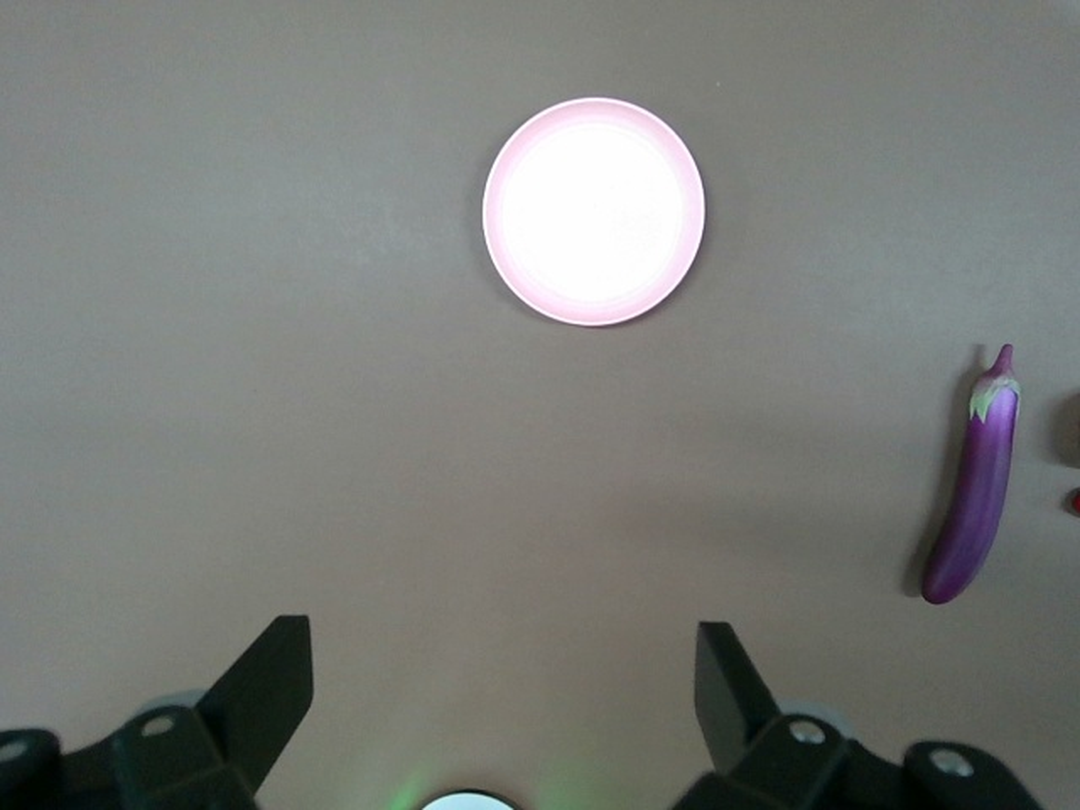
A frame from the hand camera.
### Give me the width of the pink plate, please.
I'd estimate 19.6 cm.

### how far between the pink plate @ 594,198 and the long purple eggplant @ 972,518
Best guess: 45.8 cm.

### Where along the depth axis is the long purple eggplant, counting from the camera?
Roughly 60.0 cm from the viewpoint.

